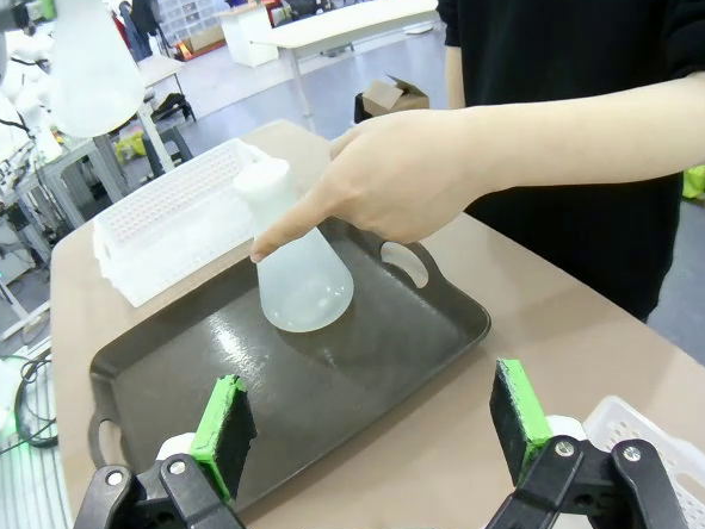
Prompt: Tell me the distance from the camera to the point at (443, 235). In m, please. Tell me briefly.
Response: 0.539 m or so.

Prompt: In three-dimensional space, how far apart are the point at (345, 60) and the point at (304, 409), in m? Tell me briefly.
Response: Close to 4.477 m.

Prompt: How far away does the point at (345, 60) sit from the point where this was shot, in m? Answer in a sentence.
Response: It's 4.236 m away.

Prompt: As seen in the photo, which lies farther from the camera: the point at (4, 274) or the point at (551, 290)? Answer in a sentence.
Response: The point at (4, 274) is further.

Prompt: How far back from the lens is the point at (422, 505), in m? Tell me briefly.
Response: Depth: 0.303 m.

